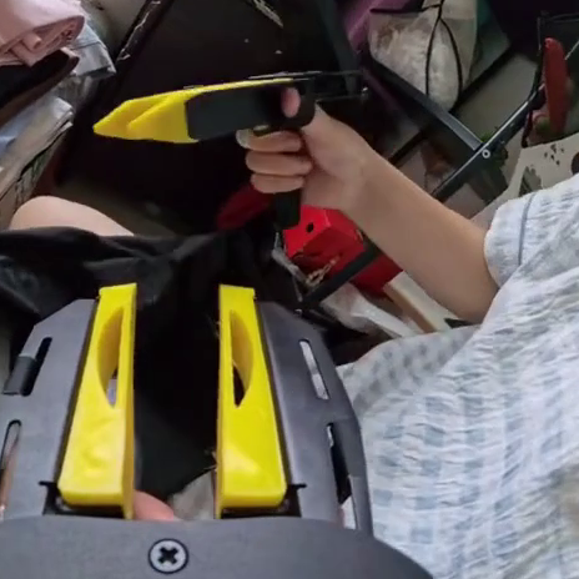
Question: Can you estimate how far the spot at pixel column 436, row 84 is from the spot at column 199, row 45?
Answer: It's about 23.7 inches.

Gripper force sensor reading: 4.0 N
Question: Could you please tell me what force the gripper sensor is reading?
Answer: 4.0 N

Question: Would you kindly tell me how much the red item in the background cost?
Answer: I'm afraid the photo can't show what the red item cost.

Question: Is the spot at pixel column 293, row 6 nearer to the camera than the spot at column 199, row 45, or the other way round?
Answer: Pretty sure it's the spot at pixel column 293, row 6.

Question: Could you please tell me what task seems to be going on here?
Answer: A seated person seems to be holding up a hand-held gripper with yellow fingers in a cluttered room.

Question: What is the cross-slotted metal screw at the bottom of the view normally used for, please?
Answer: Fastening parts together

